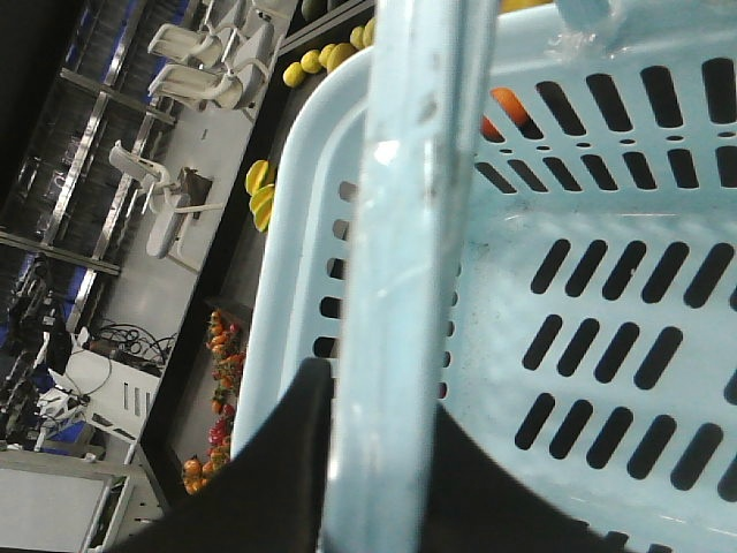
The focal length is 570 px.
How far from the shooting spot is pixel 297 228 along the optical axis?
22.4cm

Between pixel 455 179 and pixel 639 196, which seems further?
pixel 639 196

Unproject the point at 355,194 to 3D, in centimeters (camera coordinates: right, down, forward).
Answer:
(0.0, -2.4, 24.3)

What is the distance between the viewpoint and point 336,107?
0.222 meters

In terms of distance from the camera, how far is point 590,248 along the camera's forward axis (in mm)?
288

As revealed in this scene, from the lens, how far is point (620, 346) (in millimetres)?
274

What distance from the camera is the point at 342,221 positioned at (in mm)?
244

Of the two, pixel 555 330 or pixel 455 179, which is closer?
pixel 455 179

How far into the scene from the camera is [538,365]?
11.60 inches

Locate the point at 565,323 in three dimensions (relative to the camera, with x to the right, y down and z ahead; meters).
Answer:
(0.107, 0.037, 0.290)

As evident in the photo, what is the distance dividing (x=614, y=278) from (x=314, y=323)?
0.152 meters

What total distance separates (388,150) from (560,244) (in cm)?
23.9

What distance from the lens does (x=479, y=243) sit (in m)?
0.321

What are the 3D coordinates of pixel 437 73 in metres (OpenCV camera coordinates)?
(0.012, -0.026, 0.082)

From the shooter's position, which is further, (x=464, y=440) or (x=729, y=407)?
(x=729, y=407)

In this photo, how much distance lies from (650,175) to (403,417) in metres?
0.214

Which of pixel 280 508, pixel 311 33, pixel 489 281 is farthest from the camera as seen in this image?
pixel 311 33

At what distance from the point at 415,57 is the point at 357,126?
0.475 feet

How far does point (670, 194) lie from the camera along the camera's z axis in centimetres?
25.4

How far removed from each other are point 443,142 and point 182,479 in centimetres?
141.7

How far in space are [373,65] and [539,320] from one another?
0.786 ft

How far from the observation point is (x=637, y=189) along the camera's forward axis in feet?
0.845

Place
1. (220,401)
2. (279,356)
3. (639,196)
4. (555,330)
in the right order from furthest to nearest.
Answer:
(220,401)
(555,330)
(639,196)
(279,356)
